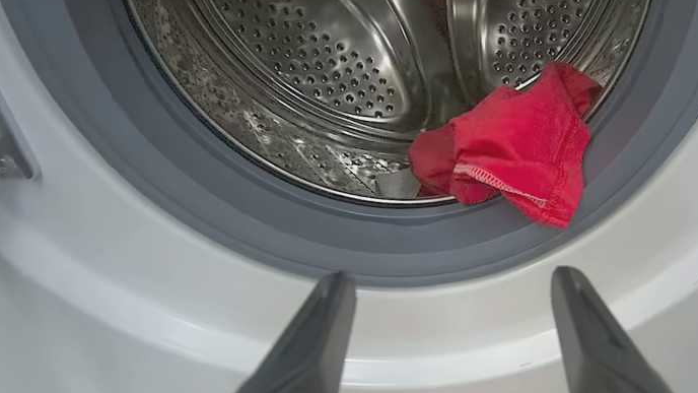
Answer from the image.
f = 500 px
Please report the distance between the lens and the surface at (x=72, y=315).
31.8 cm
Please report the distance between the lens and the surface at (x=452, y=286).
32.5 cm
Please report the distance between the lens and the surface at (x=564, y=27).
50.1 cm
Please report the distance between the lens and the surface at (x=45, y=139).
27.5 cm
Please report the distance between the lens and the surface at (x=10, y=102).
26.6 cm
Please report the distance between the lens and the surface at (x=385, y=289).
32.7 cm
